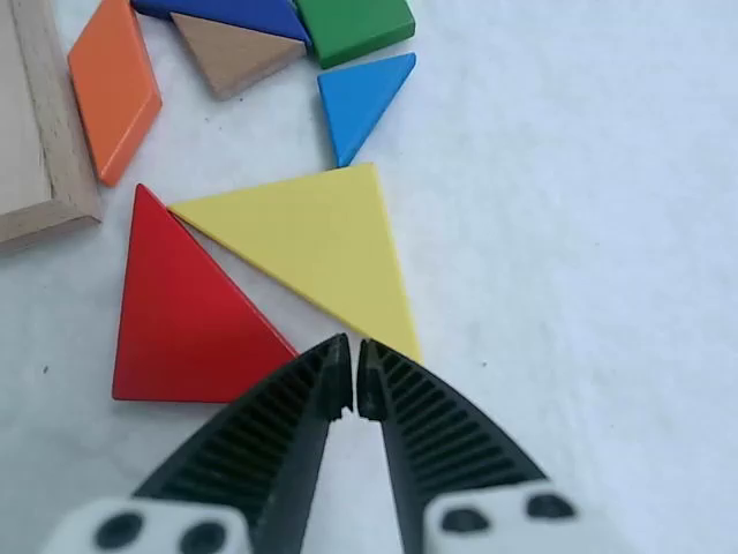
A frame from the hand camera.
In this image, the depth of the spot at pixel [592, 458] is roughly 16.4 centimeters.
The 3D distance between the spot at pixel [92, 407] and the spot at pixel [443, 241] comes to 12.4 centimeters.
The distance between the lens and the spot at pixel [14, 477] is 16.1 centimeters.
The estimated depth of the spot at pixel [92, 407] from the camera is 16.4 centimeters.
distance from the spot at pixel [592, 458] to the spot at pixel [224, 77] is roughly 17.2 centimeters
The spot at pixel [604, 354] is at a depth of 17.0 centimeters.
